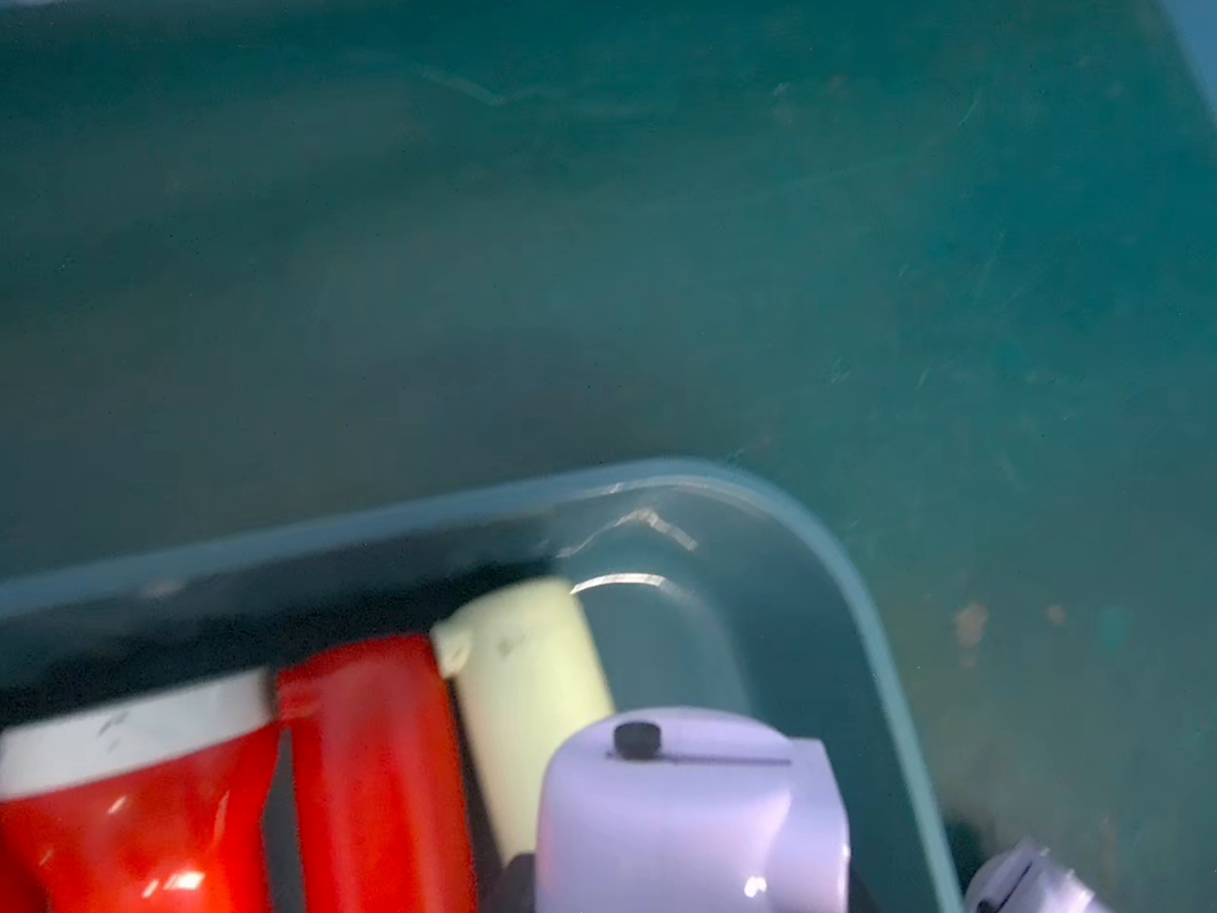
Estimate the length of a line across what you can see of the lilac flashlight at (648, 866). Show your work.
Real size ≈ 3.5 cm
Edges: (536, 866), (849, 866)
Size in the image = 849 − 536 = 313 px
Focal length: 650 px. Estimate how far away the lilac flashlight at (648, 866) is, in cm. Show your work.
Distance = focal length × real size ÷ size in the image = 650 × 3.5 ÷ 313 = 7.3 cm
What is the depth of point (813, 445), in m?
0.23
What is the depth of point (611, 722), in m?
0.08
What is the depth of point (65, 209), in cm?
17.8
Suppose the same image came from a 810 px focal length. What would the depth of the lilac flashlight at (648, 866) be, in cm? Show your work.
Distance = focal length × real size ÷ size in the image = 810 × 3.5 ÷ 313 = 9.1 cm
